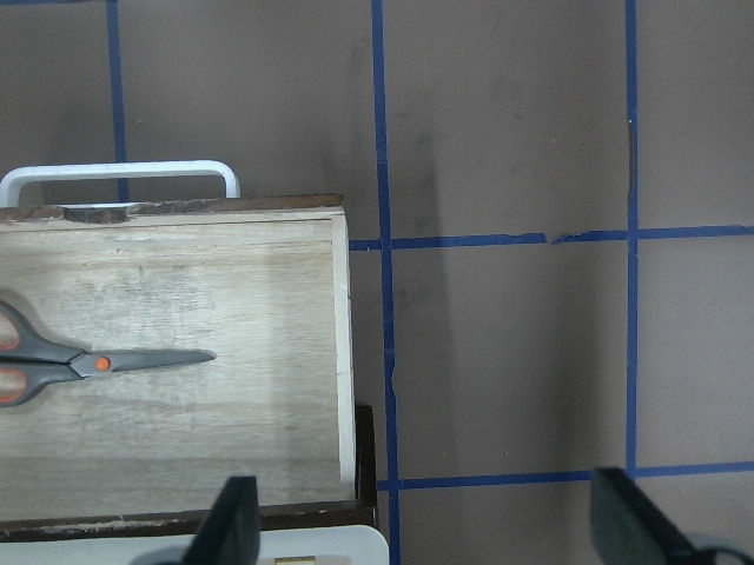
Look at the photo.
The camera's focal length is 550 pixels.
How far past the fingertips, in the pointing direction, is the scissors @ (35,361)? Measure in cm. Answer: 23.6 cm.
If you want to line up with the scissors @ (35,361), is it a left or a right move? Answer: Left.
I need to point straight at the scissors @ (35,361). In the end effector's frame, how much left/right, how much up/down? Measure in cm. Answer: 26.6 cm to the left, 2.4 cm down.
